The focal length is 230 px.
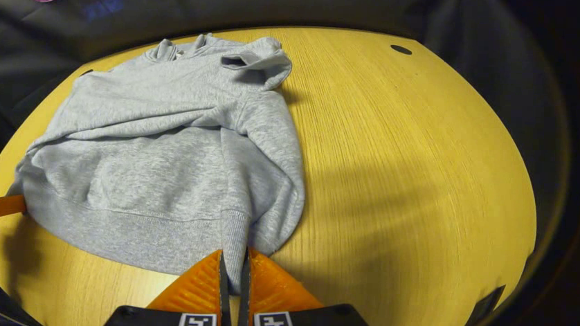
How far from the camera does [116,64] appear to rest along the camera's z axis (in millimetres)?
380

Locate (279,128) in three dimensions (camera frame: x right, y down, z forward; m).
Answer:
(-0.009, -0.037, 0.206)

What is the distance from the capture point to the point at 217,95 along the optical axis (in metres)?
0.235

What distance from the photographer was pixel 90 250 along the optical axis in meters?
0.125

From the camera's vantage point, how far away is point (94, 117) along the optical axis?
0.670ft

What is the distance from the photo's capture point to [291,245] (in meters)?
0.158

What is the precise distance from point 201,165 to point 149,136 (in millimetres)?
83

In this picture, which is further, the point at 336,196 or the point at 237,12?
the point at 237,12

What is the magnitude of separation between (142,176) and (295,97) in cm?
20.6

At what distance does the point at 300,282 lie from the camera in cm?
14.0

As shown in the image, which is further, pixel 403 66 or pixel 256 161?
pixel 403 66

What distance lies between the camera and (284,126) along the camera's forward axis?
20.9cm

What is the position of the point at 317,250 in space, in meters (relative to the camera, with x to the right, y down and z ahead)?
(0.024, 0.074, 0.157)

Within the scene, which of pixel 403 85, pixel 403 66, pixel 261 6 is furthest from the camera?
pixel 261 6

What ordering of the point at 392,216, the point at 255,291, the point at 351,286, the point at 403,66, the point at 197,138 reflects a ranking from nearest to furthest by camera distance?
the point at 255,291 < the point at 351,286 < the point at 392,216 < the point at 197,138 < the point at 403,66

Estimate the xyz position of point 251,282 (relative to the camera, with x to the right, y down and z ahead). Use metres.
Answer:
(-0.016, 0.071, 0.101)

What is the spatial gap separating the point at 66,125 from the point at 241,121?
0.895ft

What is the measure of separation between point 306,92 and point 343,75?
0.291ft

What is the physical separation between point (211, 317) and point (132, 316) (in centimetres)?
3.1

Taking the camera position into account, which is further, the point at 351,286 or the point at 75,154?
the point at 75,154

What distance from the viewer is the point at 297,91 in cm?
28.3

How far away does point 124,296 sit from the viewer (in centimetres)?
11.0

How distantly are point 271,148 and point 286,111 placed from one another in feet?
0.180
